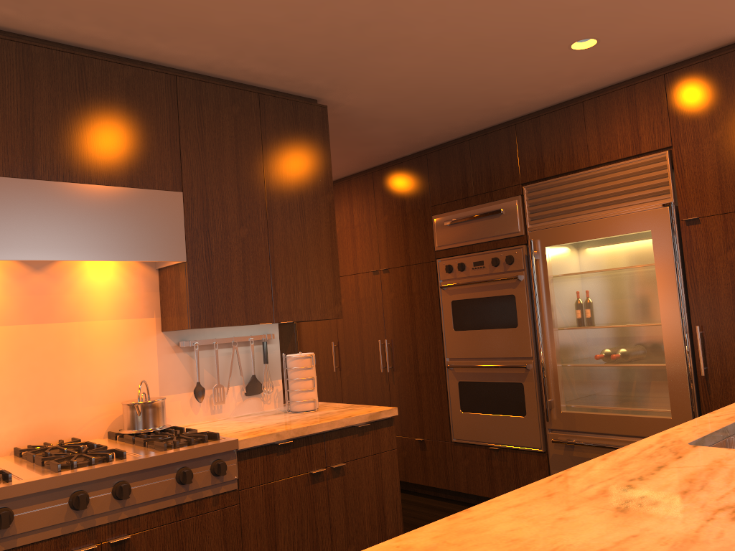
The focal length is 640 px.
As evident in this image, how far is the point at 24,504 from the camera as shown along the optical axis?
6.65 feet

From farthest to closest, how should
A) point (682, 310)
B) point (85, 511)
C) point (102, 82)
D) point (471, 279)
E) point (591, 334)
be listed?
point (471, 279)
point (591, 334)
point (682, 310)
point (102, 82)
point (85, 511)

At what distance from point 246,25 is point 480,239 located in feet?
7.42

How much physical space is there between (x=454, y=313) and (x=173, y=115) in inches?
94.5

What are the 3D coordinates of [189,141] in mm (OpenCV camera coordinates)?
(-821, -618, 2941)

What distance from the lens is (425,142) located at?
14.9 feet

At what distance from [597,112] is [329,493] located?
8.45 feet

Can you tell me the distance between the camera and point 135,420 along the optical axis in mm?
2733

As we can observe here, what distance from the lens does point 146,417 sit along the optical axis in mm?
2741

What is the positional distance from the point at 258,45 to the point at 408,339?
265cm

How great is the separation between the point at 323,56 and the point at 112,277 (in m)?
1.42

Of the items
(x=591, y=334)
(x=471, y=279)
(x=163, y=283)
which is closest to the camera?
(x=163, y=283)

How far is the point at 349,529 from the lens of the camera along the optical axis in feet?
9.48

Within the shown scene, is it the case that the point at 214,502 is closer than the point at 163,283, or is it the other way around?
the point at 214,502

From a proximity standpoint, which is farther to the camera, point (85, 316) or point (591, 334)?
point (591, 334)

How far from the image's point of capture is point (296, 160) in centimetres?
334

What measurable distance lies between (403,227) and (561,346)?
157 centimetres

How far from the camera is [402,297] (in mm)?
4888

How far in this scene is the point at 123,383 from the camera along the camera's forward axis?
9.60 ft

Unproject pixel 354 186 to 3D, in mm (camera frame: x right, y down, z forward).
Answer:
(-111, -738, 5300)

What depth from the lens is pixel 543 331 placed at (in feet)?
12.9

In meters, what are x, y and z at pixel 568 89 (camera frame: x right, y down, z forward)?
(1.16, -1.07, 3.67)

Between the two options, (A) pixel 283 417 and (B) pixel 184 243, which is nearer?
(B) pixel 184 243
